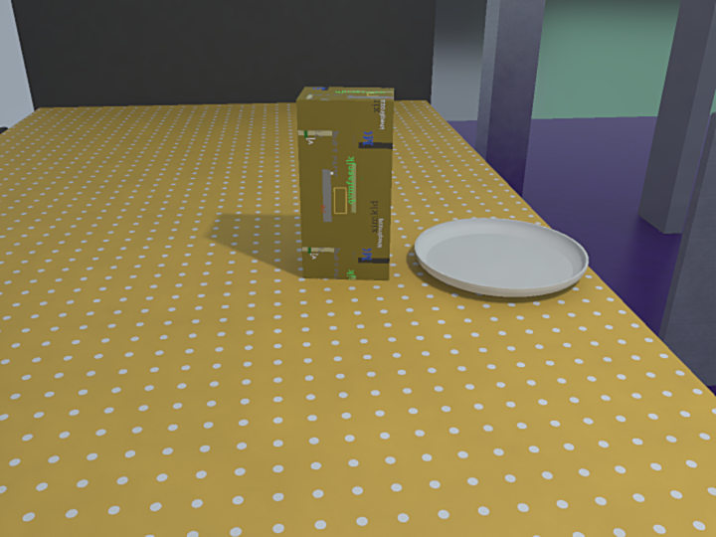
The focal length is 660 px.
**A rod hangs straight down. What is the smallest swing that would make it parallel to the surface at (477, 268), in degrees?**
approx. 90°

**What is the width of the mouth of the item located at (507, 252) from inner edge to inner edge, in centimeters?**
approx. 17.2 cm

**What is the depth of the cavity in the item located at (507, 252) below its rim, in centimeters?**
approx. 1.4 cm

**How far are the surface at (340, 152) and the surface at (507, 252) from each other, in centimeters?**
approx. 22.6 cm

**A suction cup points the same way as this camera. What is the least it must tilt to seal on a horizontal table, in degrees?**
approx. 64°

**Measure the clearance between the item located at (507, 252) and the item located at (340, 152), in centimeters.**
approx. 2.6 cm

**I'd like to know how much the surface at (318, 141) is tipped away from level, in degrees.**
approx. 90°

